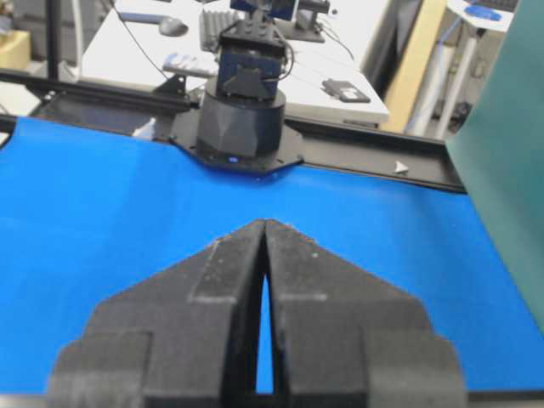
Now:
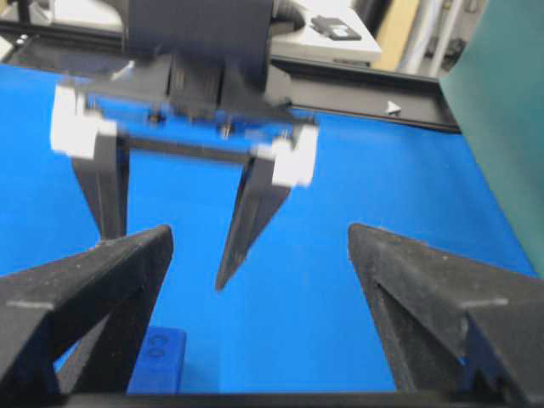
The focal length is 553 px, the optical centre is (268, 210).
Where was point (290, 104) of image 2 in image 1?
[302, 162]
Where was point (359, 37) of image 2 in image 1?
[368, 100]
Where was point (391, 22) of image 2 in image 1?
[399, 85]
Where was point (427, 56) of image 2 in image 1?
[433, 118]
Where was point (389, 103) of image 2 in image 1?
[397, 163]
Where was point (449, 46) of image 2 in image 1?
[455, 109]
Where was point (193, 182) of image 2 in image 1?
[208, 234]
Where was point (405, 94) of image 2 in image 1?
[413, 155]
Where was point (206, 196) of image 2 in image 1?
hidden
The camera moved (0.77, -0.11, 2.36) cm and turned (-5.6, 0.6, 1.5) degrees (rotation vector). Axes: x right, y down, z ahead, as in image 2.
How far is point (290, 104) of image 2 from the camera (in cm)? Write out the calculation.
Same point in image 1: (302, 162)
Lens distortion: small
Without the rotation = (302, 162) rotated by (5.6, -0.6, -1.5) degrees = (295, 106)
Disparity in x = 295 - 290 = 5 px, too small to triangulate
Estimated depth ~ 78.3 cm
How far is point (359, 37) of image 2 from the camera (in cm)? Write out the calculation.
Same point in image 1: (368, 100)
Lens distortion: small
Without the rotation = (368, 100) rotated by (5.6, -0.6, -1.5) degrees = (361, 40)
Disparity in y = 40 - 37 = 3 px, too small to triangulate
Estimated depth ~ 117.4 cm
